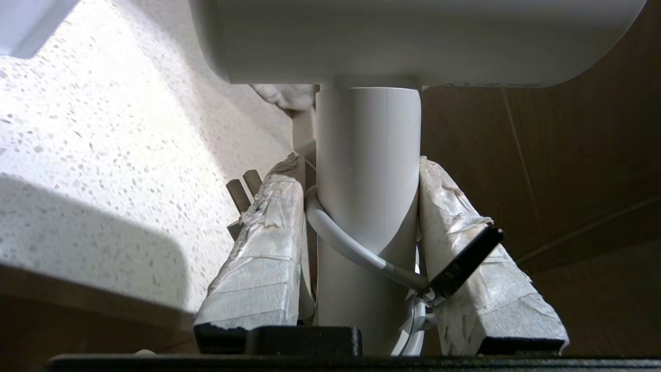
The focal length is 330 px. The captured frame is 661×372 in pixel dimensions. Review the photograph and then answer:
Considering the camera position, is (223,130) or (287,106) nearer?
(223,130)

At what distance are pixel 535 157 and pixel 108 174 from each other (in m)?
0.62

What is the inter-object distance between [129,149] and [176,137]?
61mm

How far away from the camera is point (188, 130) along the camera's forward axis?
34.9 cm

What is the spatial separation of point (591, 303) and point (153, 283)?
87.0 centimetres

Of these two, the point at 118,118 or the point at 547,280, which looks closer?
the point at 118,118

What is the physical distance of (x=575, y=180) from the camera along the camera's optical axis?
0.62 metres

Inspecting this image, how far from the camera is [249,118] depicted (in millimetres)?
472

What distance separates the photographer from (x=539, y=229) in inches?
29.01

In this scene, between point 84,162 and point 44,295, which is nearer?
point 44,295

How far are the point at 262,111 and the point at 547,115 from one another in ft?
1.46

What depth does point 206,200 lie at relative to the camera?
33.5cm

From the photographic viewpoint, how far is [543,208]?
0.68 meters

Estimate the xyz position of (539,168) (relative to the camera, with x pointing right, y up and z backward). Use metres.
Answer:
(0.373, 0.033, -0.594)

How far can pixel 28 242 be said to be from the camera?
0.19 meters

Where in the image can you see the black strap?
(465, 261)

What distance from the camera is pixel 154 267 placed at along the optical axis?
25.2cm

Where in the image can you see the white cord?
(351,248)

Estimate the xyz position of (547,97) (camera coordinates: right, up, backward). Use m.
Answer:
(0.318, 0.132, -0.486)
